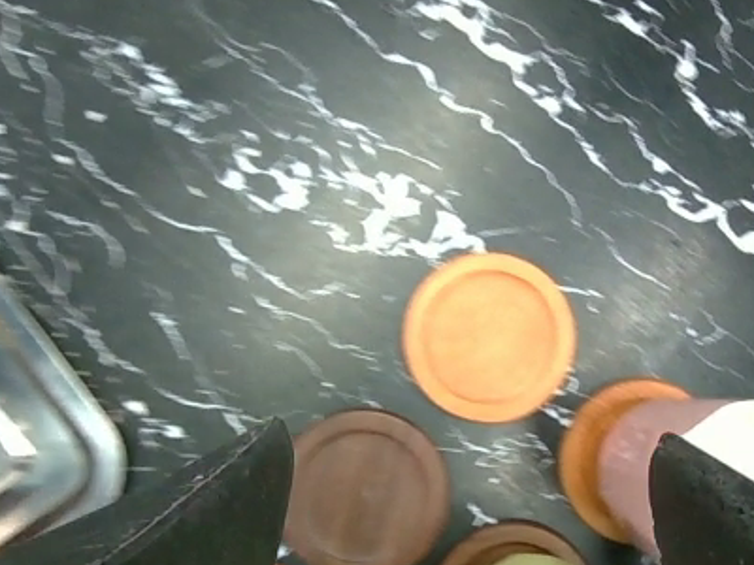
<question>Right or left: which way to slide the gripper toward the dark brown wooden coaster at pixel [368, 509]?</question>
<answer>Easy: left.</answer>
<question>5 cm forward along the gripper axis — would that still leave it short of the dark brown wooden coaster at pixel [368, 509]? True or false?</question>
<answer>True</answer>
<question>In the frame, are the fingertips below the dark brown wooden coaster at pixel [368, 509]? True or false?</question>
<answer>False.</answer>
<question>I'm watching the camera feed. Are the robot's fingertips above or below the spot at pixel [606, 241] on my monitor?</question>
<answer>The robot's fingertips appear below the spot at pixel [606, 241] in the shot.</answer>
